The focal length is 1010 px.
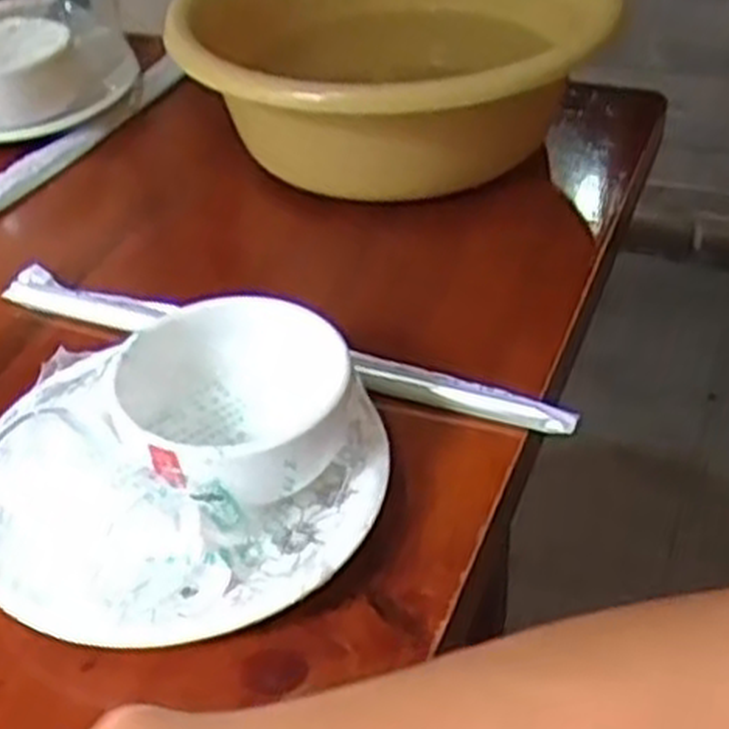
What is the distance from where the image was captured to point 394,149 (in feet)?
1.710

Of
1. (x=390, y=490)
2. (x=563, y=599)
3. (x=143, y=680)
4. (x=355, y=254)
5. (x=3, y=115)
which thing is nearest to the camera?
(x=143, y=680)

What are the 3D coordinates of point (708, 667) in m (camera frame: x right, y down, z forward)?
(0.088, 0.078, 0.260)

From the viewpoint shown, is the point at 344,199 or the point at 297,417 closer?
the point at 297,417

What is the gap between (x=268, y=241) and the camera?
560 mm

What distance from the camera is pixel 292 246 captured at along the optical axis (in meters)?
0.553

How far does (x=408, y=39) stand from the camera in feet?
2.291

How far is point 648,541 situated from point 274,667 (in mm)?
1068

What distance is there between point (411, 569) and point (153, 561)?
0.317 ft

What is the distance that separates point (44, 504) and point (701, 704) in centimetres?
22.4

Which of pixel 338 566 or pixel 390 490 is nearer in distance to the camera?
pixel 338 566

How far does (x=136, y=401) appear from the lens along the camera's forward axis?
37.2 centimetres

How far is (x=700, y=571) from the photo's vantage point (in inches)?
52.36

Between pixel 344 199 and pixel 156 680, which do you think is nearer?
pixel 156 680

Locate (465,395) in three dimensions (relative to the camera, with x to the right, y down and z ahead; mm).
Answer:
(44, 14, 438)

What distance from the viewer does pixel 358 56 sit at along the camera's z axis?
2.396ft

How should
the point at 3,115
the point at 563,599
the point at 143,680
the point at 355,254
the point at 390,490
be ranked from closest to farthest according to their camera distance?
the point at 143,680
the point at 390,490
the point at 355,254
the point at 3,115
the point at 563,599

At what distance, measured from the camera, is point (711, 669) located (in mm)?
260

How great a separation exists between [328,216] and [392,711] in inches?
13.40

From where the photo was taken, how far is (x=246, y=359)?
38.5 centimetres

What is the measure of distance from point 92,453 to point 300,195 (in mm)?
255

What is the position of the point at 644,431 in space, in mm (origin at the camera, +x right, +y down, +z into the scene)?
(401, 96, 1457)

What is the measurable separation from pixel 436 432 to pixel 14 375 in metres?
0.197
